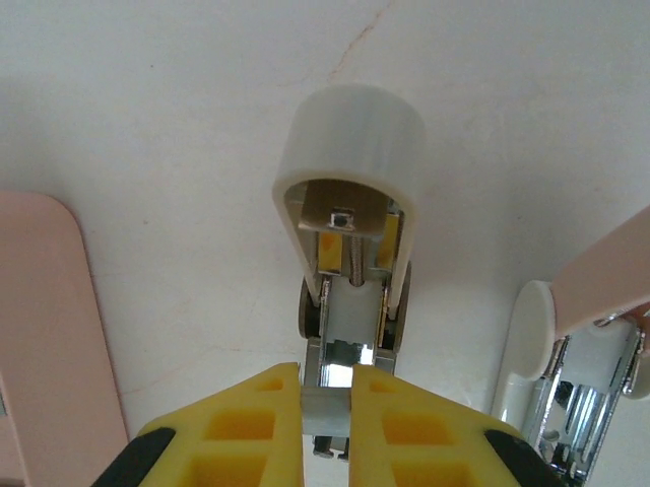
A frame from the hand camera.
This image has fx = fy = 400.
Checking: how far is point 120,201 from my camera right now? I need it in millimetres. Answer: 135 millimetres.
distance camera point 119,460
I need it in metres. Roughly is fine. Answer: 0.06 metres.
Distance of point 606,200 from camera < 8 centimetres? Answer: No.
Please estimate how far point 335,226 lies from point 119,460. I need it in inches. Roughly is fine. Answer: 2 inches.
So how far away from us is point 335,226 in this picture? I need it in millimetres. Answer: 65 millimetres.
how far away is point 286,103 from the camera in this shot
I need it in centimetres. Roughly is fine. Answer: 12 centimetres.
